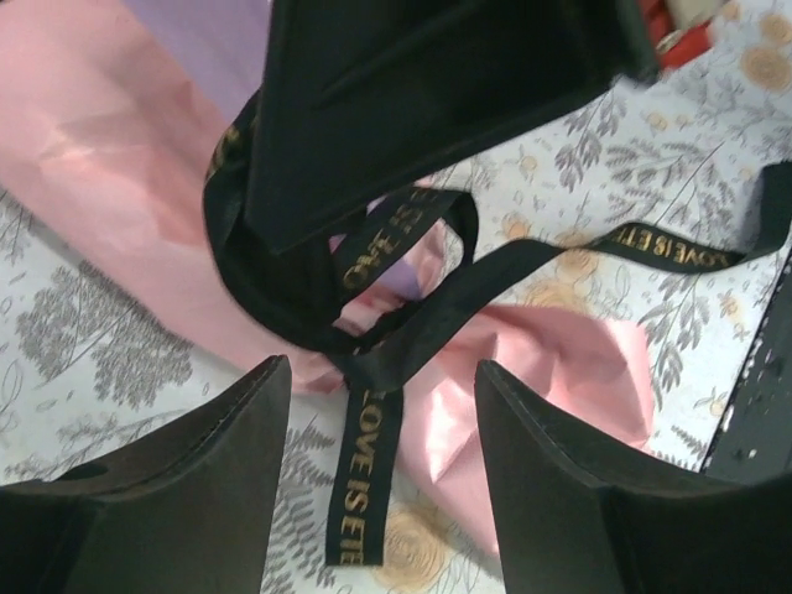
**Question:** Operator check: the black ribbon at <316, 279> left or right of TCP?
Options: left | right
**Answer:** left

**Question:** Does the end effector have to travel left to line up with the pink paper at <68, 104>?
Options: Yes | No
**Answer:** Yes

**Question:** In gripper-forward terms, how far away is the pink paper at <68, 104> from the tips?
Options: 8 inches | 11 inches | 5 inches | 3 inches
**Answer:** 5 inches

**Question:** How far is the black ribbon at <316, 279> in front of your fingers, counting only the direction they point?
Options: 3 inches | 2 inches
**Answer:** 2 inches

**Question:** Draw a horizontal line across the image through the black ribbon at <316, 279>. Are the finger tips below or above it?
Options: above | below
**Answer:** below

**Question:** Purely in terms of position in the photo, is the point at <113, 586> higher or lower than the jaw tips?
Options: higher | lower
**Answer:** lower

